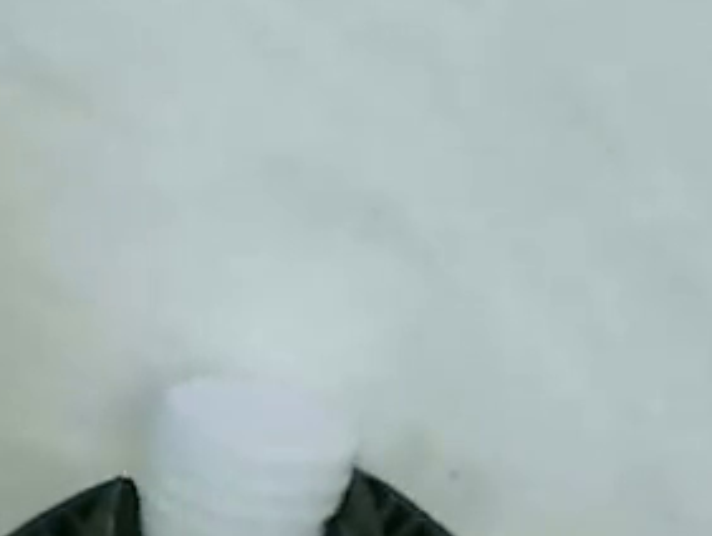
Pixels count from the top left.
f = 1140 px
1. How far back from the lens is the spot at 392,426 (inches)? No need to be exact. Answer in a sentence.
The depth is 6 inches.
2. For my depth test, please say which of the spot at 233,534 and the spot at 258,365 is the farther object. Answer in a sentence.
My answer is the spot at 258,365.
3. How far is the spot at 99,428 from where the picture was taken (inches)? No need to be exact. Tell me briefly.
6 inches, roughly.
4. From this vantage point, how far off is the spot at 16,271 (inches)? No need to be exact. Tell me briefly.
Around 6 inches.
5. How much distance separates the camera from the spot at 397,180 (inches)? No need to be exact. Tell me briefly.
Roughly 5 inches.
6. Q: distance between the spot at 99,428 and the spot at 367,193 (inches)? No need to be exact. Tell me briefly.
Around 2 inches, point to point.
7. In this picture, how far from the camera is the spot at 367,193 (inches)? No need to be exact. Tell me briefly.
Estimated at 5 inches.
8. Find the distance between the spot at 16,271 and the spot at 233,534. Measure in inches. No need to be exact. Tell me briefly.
~2 inches
